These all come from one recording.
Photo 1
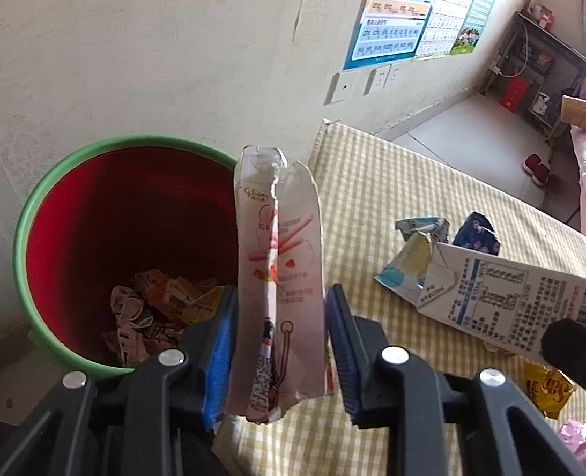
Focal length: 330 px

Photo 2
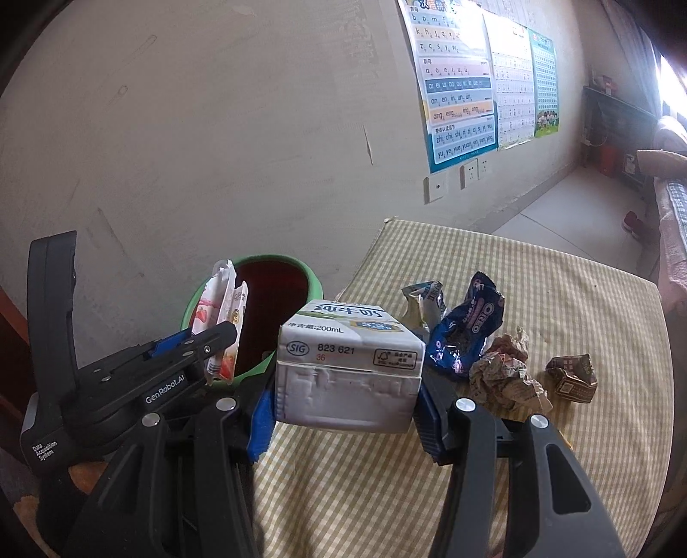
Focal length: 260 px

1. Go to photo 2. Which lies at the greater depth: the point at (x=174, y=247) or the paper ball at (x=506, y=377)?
the point at (x=174, y=247)
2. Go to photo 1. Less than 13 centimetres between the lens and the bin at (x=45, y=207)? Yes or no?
no
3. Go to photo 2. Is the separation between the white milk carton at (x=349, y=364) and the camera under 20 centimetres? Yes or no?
yes
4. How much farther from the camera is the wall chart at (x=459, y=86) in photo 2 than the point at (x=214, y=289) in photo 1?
13.7 centimetres
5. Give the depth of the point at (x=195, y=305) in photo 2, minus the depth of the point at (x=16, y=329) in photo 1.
-7.6 centimetres
